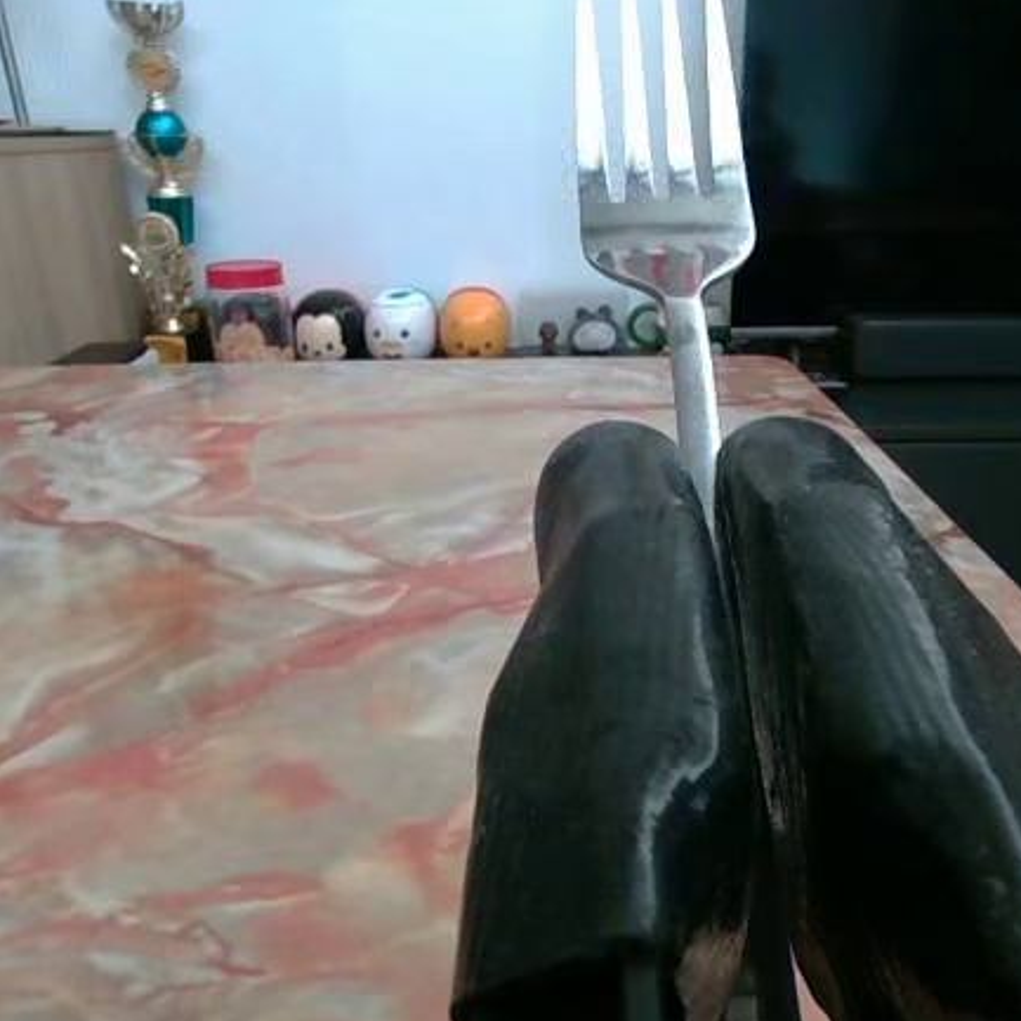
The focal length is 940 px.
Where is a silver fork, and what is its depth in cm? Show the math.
Location: (659, 244)
Edges: (586, 255), (755, 231)
Size in pixels = √((755 - 586)² + (255 - 231)²) = 171 px
Real size ≈ 2.2 cm
Distance from the camera = focal length · real size / size in pixels = 940 · 2.2 / 171 = 12.1 cm
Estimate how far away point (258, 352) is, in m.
1.30
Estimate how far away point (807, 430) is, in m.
0.09
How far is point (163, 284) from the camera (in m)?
1.33
